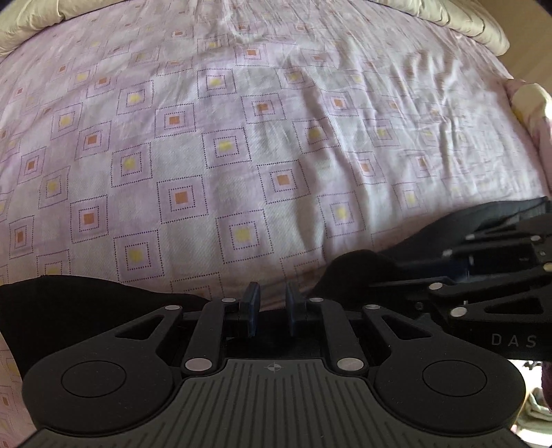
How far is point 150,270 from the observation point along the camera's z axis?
0.182 metres

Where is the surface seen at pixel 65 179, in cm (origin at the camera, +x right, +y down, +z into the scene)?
(-20.0, -4.9, 18.2)

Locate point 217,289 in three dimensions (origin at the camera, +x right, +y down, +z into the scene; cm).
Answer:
(-4.3, 4.5, 18.8)

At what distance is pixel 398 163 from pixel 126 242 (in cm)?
27.6

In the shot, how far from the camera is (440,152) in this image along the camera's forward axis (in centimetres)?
27.6

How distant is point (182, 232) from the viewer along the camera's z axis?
0.638ft

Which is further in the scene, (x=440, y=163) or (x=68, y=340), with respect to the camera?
(x=440, y=163)

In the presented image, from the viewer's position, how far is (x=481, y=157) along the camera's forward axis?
301mm

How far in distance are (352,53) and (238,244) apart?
12.47 inches

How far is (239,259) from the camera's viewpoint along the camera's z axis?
0.196m

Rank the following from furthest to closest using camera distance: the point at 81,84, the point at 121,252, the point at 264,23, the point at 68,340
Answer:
1. the point at 264,23
2. the point at 81,84
3. the point at 121,252
4. the point at 68,340

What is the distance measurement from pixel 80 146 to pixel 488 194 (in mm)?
524

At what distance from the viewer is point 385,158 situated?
250 mm

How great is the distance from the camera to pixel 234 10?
28.9cm

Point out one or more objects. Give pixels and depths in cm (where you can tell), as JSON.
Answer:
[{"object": "pink patterned sheet", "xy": [241, 155], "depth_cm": 22.0}, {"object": "cream duvet", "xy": [465, 20]}]

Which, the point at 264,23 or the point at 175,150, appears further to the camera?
the point at 264,23

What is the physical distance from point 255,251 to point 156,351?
0.461 ft

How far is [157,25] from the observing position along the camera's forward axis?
0.258 m
